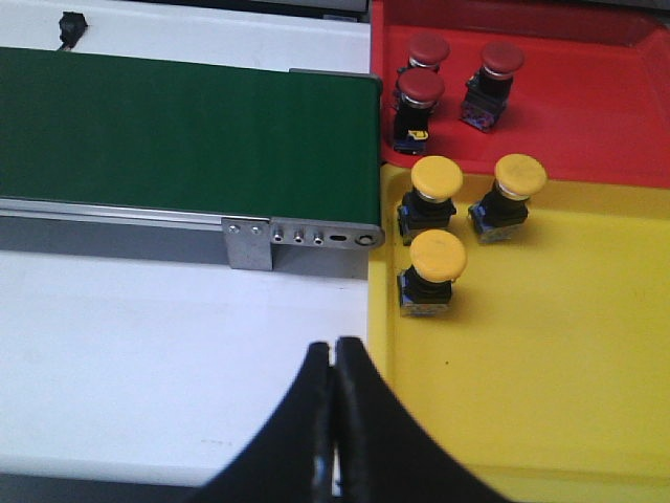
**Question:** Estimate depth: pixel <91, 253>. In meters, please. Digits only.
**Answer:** 0.411

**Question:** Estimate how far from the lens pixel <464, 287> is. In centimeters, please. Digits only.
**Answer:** 41.0

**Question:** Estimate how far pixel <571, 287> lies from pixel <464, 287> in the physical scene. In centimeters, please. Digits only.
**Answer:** 8.7

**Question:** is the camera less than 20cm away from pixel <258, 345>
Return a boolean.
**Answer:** False

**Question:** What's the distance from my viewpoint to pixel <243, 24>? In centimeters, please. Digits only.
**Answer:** 57.7

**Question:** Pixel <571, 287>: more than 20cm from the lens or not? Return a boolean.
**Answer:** True

